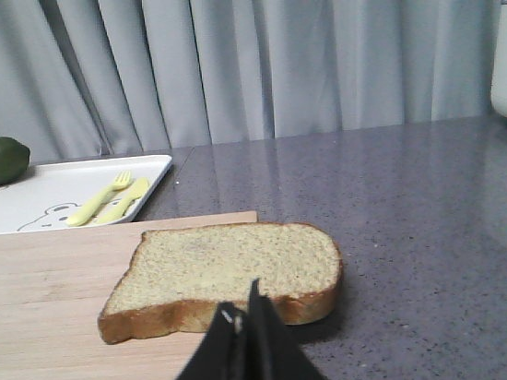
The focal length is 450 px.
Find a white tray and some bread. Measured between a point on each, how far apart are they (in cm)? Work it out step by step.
White tray: at (35, 203), depth ~ 56.0 cm
Bread: at (182, 271), depth ~ 29.1 cm
Difference across the image ~ 21.8 cm
Depth difference = 56.0 - 29.1 = 26.9 cm
Distance = sqrt(difference across the image**2 + depth difference**2) = sqrt(21.8**2 + 26.9**2) = 34.6 cm
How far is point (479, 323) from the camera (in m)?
0.260
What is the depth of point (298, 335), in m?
0.270
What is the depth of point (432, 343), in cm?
24.8
